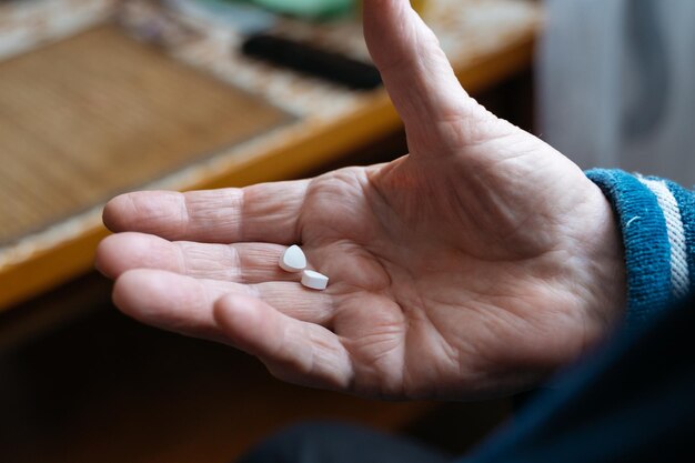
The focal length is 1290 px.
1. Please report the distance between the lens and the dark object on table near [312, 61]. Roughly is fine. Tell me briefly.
The depth is 104 cm.
